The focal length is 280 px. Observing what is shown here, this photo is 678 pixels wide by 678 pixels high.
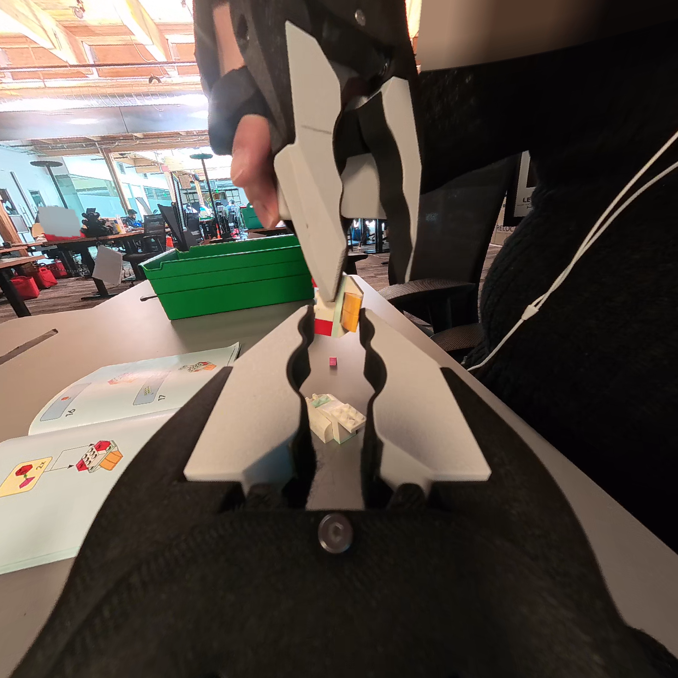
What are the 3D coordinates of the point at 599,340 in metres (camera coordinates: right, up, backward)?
(0.151, -0.001, -0.165)

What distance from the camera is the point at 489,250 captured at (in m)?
2.716

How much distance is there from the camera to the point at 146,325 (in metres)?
0.498

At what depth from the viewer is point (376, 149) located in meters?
0.152

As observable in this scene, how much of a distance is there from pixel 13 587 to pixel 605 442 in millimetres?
329

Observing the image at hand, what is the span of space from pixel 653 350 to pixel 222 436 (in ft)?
0.656

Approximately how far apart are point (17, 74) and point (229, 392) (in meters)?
7.295

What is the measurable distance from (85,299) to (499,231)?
509.9 centimetres

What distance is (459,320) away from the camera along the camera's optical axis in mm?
784

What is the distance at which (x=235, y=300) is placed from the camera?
516mm

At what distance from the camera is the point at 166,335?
1.456 ft

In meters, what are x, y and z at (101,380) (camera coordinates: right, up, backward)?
(-0.264, -0.046, -0.316)

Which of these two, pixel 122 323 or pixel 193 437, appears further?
pixel 122 323

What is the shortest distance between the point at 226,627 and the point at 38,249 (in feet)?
21.589

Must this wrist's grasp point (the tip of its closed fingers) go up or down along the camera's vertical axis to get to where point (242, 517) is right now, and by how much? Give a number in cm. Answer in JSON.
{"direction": "down", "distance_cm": 4.8}

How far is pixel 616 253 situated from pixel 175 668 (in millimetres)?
239

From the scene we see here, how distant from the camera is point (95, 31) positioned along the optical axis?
4.065 metres

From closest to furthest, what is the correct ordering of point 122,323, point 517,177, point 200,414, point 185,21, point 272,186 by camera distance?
point 200,414 → point 272,186 → point 122,323 → point 517,177 → point 185,21

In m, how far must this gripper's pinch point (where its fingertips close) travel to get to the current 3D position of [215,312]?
0.433

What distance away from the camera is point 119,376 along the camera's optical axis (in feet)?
1.048

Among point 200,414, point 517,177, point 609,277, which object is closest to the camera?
point 200,414

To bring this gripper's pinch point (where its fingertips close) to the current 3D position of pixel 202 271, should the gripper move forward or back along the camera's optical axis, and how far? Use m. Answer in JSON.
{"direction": "forward", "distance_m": 0.322}

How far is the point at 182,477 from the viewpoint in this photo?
6.2cm

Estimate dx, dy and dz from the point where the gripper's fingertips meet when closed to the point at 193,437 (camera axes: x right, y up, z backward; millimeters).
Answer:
(-36, -40, 81)

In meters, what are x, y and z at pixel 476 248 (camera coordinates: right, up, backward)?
(0.371, 0.243, -0.766)

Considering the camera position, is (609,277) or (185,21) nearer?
(609,277)

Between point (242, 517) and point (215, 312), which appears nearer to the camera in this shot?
point (242, 517)
